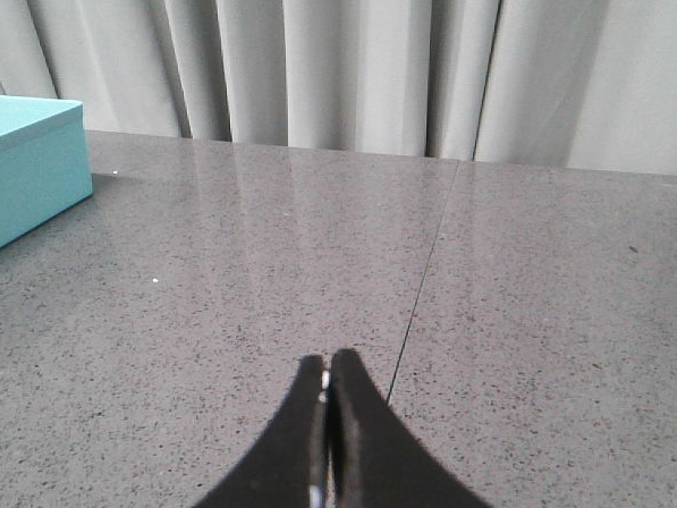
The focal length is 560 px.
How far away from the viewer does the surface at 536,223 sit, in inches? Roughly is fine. 21 inches
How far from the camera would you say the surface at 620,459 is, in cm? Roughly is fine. 31 centimetres
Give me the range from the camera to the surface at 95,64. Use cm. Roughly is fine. 78 centimetres
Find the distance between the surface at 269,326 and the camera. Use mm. 411 millimetres
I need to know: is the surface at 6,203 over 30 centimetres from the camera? yes
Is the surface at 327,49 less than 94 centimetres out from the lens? yes
